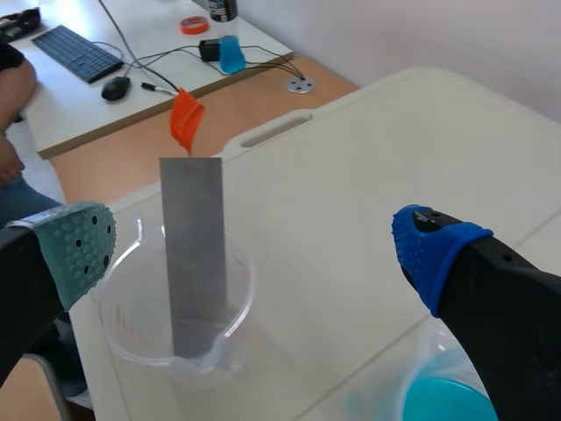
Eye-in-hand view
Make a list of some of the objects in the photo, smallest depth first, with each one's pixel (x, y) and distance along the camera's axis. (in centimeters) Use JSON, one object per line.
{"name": "gray metal plate", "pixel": [192, 188], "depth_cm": 22.0}
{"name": "clear plastic beaker", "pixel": [428, 375], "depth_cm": 24.1}
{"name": "black computer mouse", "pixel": [116, 89], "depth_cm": 85.4}
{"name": "black power adapter", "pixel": [209, 49], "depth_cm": 92.2}
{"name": "black computer keyboard", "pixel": [88, 61], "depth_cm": 96.5}
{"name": "orange tape roll", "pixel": [190, 25], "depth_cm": 107.8}

